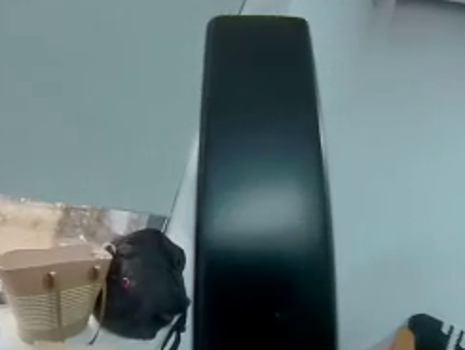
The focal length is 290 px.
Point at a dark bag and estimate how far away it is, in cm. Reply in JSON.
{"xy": [145, 297], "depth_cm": 86.4}
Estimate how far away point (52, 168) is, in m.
0.78
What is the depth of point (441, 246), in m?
1.68
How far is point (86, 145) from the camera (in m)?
0.85
